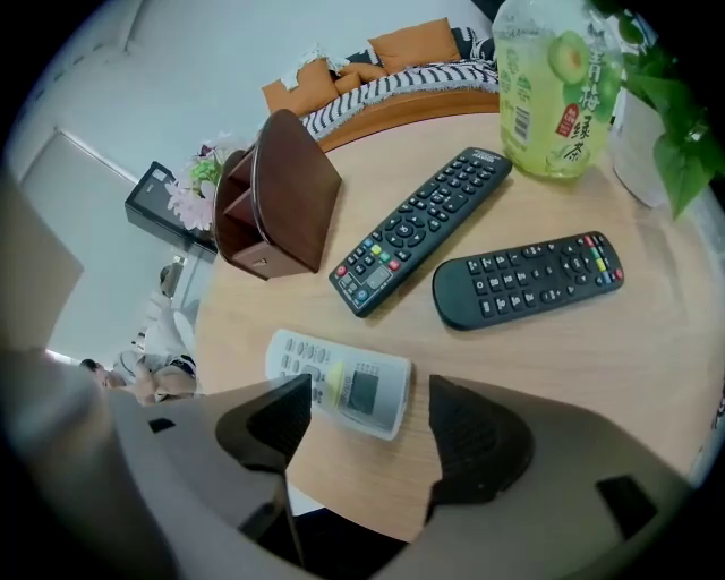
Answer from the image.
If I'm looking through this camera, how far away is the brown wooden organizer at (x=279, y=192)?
About 5.2 inches.
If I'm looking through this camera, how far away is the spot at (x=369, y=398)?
About 4.0 inches.
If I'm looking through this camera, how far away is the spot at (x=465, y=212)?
About 4.3 inches.
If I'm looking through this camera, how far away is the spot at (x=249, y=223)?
About 6.9 inches.
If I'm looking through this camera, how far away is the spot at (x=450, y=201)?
About 4.4 inches.
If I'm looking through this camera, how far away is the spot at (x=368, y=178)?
About 7.8 inches.
